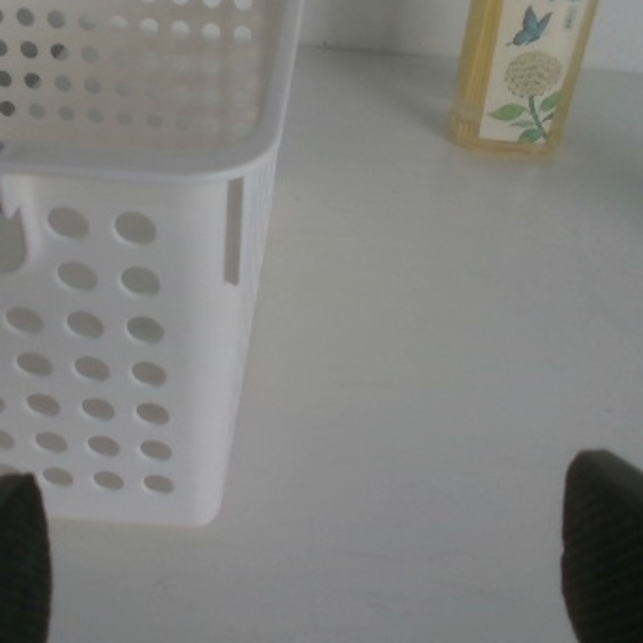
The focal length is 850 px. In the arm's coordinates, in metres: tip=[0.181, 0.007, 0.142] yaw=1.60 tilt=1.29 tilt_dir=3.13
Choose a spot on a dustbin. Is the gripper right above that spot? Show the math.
Dustbin: pixel (62, 250)
Where the gripper would land: below the image
Offset right in the image ≈ -0.053 m
Offset up in the image ≈ 0.087 m
Image right, in the arm's axes = (cos(yaw), sin(yaw)) = (cos(1.60), sin(1.60)) = (-0.029, 1.000)
Image up, in the arm's axes = (-sin(yaw), cos(yaw)) = (-1.000, -0.029)
Move = offset right × image right + offset up × image up = -0.053 × (-0.029, 1.000) + 0.087 × (-1.000, -0.029) = (-0.085, -0.056) m
New position = tip + move = (0.181, 0.007) + (-0.085, -0.056) = (0.096, -0.049) m
Length of the move = √((-0.085)² + (-0.056)²) = 0.102 m
Lined up (within 0.02 m)? 0.102 ≥ 0.02, so no
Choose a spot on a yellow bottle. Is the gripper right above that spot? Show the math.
Yellow bottle: pixel (533, 62)
Where the gripper would land: below the image
Offset right in the image ≈ 0.136 m
Offset up in the image ≈ 0.359 m
Image right, in the arm's axes = (cos(yaw), sin(yaw)) = (cos(1.60), sin(1.60)) = (-0.029, 1.000)
Image up, in the arm's axes = (-sin(yaw), cos(yaw)) = (-1.000, -0.029)
Move = offset right × image right + offset up × image up = 0.136 × (-0.029, 1.000) + 0.359 × (-1.000, -0.029) = (-0.363, 0.126) m
New position = tip + move = (0.181, 0.007) + (-0.363, 0.126) = (-0.182, 0.133) m
Length of the move = √((-0.363)² + 0.126²) = 0.384 m
Lined up (within 0.02 m)? 0.384 ≥ 0.02, so no
